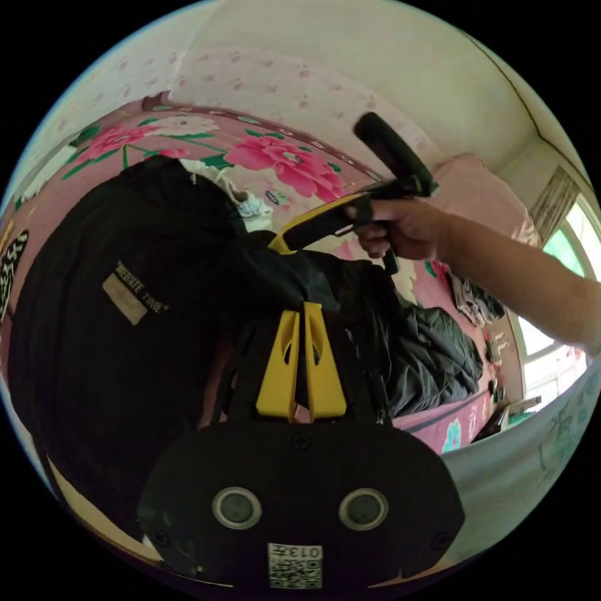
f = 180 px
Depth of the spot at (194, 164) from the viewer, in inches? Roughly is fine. 11
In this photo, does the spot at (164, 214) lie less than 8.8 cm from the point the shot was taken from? no
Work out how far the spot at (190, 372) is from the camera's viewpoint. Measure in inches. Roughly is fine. 6
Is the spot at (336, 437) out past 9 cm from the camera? no
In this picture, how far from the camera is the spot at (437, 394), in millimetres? 296
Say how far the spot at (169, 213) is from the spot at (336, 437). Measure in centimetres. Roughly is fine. 35
